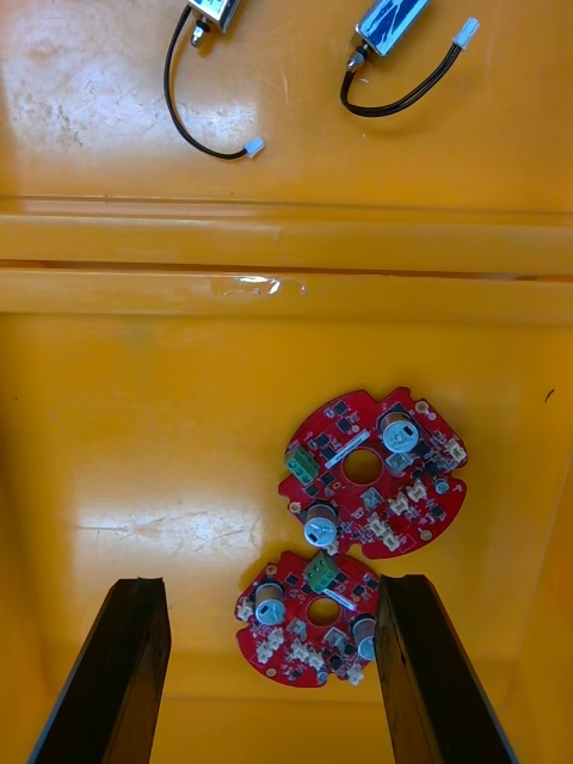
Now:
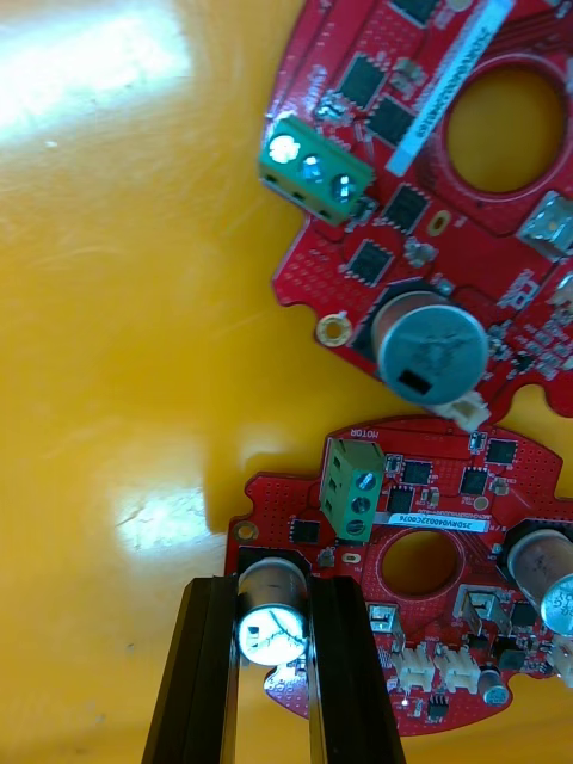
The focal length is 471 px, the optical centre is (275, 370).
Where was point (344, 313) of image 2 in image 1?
[299, 503]
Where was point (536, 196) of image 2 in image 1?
[368, 487]
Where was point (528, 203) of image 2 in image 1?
[365, 488]
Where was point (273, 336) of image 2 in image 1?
[273, 500]
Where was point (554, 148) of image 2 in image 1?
[379, 471]
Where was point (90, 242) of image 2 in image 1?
[220, 455]
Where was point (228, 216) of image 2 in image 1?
[270, 460]
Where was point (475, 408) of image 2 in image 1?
[333, 548]
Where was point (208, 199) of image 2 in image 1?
[264, 454]
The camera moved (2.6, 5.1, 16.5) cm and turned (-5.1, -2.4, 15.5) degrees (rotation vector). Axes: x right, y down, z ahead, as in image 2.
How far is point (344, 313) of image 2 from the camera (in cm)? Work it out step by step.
In image 1: (299, 503)
Lens distortion: small
With the camera's turn undone = (299, 503) rotated by (5.1, 2.4, -15.5) degrees = (347, 446)
Shift in y = 446 - 313 = 133 px
Pixels from centre = 446 - 370 = 76 px
Depth = (focal length * move down - pixels from centre * move ahead) / shift = (471 * 5.1 - 76 * 16.5) / 133 = (2402.1 - 1254) / 133 = 1148.1 / 133 = 8.6 cm
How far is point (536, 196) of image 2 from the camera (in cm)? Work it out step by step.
In image 1: (368, 487)
Lens distortion: small
With the camera's turn undone = (368, 487) rotated by (5.1, 2.4, -15.5) degrees = (409, 413)
Shift in y = 413 - 196 = 217 px
Pixels from centre = 413 - 370 = 43 px
Depth = (focal length * move down - pixels from centre * move ahead) / shift = (471 * 5.1 - 43 * 16.5) / 217 = (2402.1 - 709.5) / 217 = 1692.6 / 217 = 7.8 cm
